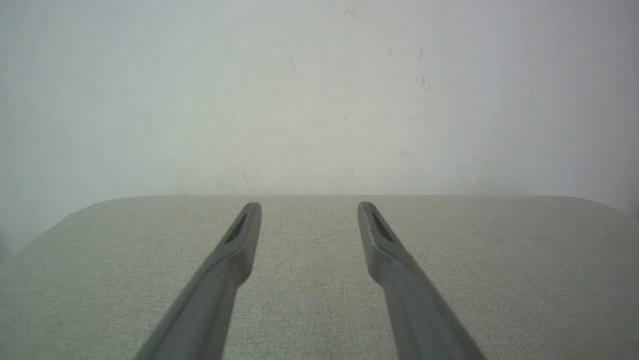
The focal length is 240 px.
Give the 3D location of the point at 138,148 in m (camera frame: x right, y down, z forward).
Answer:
(-0.421, -0.102, 0.567)

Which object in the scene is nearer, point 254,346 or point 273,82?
point 254,346

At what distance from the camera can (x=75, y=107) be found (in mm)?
515

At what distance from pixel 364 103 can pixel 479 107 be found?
271 millimetres

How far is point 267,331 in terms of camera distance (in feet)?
0.707

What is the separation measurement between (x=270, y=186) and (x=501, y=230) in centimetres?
48.5

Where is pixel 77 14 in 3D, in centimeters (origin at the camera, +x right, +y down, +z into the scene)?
(-46.0, -34.0, 43.6)

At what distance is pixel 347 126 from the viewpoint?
0.568 m

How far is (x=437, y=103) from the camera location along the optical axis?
55.3 centimetres

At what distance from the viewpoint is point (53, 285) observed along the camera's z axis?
25.9cm

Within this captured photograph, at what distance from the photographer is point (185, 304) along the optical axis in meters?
0.060

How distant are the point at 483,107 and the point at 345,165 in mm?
347

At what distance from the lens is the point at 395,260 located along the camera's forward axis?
0.076 m

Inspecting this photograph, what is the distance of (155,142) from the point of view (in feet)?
1.847

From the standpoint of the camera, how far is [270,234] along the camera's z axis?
0.339 meters

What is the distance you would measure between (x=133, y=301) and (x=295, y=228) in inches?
7.84

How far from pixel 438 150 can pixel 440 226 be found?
30.6 centimetres

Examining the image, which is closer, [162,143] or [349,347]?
[349,347]

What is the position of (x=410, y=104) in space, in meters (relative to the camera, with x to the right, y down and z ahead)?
(0.206, -0.196, 0.551)

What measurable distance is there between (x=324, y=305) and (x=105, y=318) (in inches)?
8.19

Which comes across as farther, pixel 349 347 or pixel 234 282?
pixel 349 347

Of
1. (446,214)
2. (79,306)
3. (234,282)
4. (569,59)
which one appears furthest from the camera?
(569,59)

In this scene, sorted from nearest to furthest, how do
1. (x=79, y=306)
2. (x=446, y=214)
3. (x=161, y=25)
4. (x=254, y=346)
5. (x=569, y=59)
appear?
(x=254, y=346), (x=79, y=306), (x=446, y=214), (x=161, y=25), (x=569, y=59)
